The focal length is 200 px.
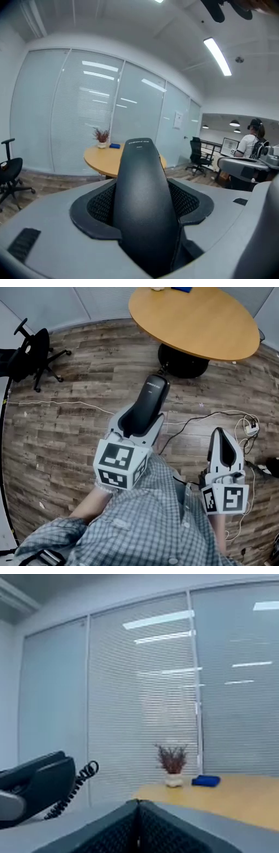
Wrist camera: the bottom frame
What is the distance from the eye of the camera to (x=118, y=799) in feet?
5.631

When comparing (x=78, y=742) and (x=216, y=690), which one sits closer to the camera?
(x=216, y=690)

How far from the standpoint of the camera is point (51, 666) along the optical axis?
2082 mm

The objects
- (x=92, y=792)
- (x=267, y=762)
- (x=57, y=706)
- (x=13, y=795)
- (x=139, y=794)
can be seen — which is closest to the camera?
(x=13, y=795)

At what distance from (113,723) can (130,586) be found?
141.5 cm

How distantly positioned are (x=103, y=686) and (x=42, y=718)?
85.8cm

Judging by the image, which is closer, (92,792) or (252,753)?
(252,753)

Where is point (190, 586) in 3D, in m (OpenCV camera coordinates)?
(0.467, -1.178, 1.586)

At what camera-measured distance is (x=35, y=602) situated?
7.136 feet

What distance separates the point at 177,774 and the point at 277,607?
1.588 meters

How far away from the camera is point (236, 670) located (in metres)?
1.436

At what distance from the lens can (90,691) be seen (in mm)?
1878

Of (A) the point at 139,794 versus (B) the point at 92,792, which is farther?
(B) the point at 92,792

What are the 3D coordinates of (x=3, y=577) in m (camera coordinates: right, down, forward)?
(-1.832, -1.810, 1.982)

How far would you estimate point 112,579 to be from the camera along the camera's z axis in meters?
1.884

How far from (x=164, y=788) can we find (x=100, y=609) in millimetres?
1803

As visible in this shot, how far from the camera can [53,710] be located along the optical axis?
79.88 inches

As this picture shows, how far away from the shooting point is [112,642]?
182.9cm

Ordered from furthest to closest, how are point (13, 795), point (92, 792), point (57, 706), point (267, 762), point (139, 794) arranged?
point (57, 706) > point (92, 792) > point (267, 762) > point (139, 794) > point (13, 795)

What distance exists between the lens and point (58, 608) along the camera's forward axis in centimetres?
210.9

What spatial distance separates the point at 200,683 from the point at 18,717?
2.138 m

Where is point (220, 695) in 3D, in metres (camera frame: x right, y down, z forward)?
(0.635, -0.142, 1.474)

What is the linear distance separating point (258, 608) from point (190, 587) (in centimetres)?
64.2
